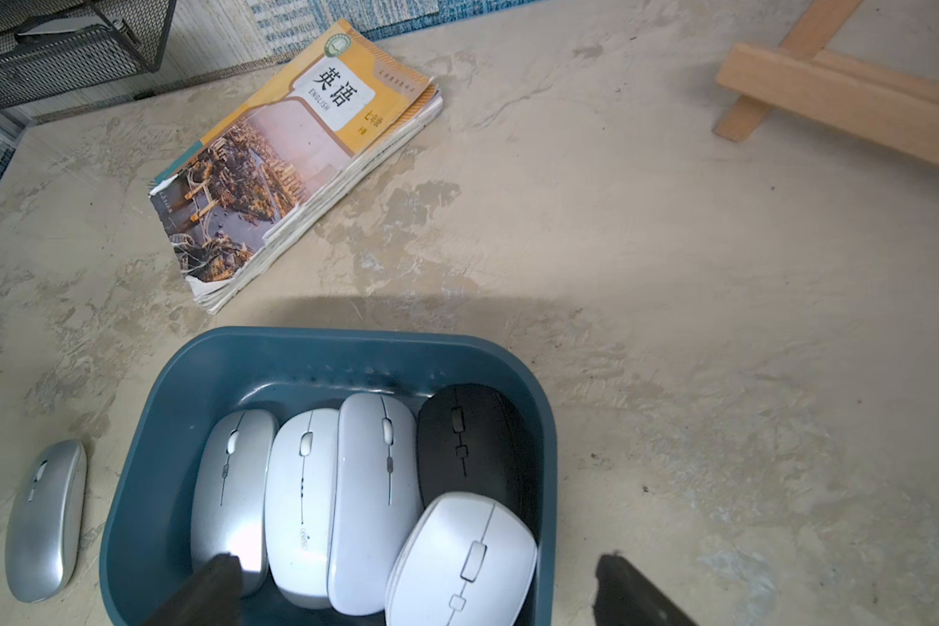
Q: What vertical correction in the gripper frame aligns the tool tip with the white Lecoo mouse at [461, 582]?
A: Down: 3.1 in
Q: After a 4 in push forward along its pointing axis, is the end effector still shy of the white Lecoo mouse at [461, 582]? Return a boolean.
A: False
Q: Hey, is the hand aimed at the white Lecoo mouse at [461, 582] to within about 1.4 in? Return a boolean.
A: False
